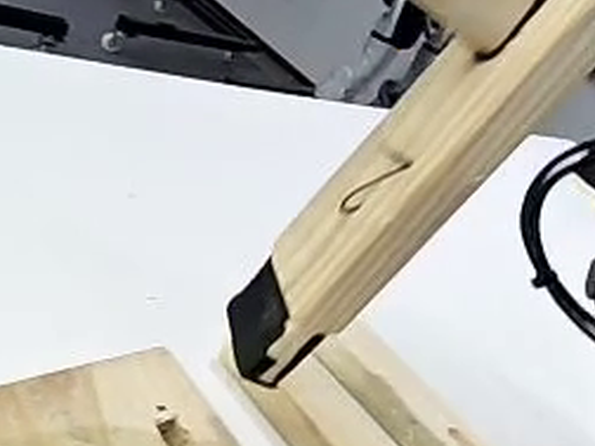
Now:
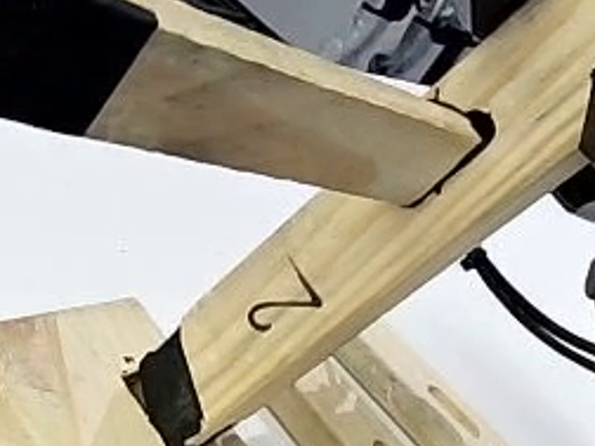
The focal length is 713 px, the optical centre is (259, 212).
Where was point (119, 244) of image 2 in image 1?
[147, 290]
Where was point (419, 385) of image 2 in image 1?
[439, 427]
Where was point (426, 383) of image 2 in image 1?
[446, 425]
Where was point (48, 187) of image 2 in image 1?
[79, 236]
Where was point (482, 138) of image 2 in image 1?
moved
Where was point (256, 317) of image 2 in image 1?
moved
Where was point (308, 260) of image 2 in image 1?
moved
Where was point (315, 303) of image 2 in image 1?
moved
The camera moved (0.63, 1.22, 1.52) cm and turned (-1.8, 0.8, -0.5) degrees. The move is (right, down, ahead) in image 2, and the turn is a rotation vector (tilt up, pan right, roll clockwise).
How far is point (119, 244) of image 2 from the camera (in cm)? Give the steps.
In image 1: (147, 290)
Lens distortion: small
Without the rotation = (147, 290) rotated by (1.8, -0.8, 0.5) degrees = (137, 267)
Disparity in y = 267 - 244 = 23 px
Pixels from centre = 267 - 212 = 55 px
Depth = (focal length · move down - pixels from centre · move ahead) / disparity = (713 · 1.22 - 55 · 1.52) / 23 = (869.86 - 83.6) / 23 = 786.26 / 23 = 34.2 cm
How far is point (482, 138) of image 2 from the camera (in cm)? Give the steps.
In image 1: it moved, so can't triangulate
Depth by eye ≈ 18.3 cm
